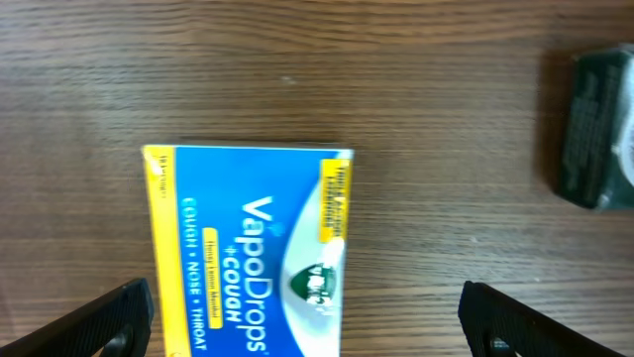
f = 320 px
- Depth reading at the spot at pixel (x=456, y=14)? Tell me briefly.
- 5.4 in.
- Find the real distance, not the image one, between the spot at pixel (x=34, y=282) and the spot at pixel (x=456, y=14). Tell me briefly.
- Around 9.8 in.
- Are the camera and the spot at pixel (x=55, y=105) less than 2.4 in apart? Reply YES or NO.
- NO.
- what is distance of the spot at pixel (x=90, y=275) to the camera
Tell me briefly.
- 6.6 in or so.
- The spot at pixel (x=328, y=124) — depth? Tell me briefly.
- Its depth is about 5.9 in.
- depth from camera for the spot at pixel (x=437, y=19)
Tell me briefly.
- I'd estimate 5.5 in.
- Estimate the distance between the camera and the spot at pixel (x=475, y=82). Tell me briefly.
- Looks like 5.7 in.
